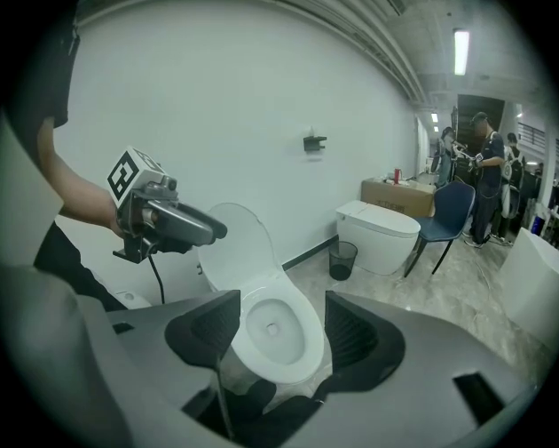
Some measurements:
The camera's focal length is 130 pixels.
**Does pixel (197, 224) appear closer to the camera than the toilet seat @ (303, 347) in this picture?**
Yes.

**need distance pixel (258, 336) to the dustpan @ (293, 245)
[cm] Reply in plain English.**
I don't see the dustpan anywhere in the frame.

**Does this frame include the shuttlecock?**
No.

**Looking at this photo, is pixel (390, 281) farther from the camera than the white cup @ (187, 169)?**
I can't spot any white cup.

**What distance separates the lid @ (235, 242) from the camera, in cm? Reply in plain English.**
Around 61.0 cm.

